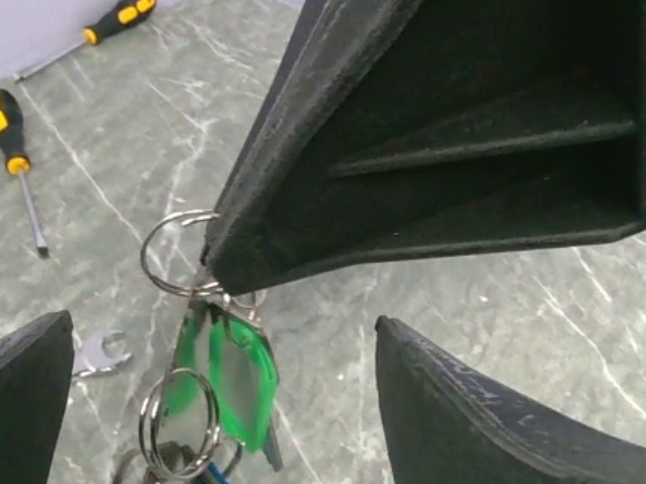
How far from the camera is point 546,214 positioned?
0.12m

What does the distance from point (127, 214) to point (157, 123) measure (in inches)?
4.94

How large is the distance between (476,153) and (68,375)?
0.327ft

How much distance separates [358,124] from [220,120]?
0.52 meters

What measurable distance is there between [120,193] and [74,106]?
0.14 m

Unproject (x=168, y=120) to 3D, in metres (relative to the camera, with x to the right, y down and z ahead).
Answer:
(-0.147, -0.115, 0.599)

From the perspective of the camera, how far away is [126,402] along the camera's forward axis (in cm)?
39.3

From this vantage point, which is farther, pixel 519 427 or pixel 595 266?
pixel 595 266

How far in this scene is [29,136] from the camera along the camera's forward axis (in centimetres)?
55.7

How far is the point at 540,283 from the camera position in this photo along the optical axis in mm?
518

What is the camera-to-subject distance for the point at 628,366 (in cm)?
47.2

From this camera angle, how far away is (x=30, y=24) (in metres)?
0.62

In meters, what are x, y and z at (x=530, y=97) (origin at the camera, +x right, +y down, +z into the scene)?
(0.032, -0.023, 0.107)

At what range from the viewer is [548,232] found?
0.387ft

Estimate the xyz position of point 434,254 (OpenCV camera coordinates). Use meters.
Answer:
(0.020, 0.002, 0.125)

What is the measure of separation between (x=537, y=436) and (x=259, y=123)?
71 mm

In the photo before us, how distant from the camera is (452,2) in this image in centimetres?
9.5

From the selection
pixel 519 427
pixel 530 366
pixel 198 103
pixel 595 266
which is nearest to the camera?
pixel 519 427

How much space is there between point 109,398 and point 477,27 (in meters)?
0.36

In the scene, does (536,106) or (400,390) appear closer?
(536,106)

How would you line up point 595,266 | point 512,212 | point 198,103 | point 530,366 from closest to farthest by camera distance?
point 512,212 → point 530,366 → point 595,266 → point 198,103

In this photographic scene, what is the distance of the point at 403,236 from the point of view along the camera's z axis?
126mm

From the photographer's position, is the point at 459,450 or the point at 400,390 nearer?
the point at 459,450
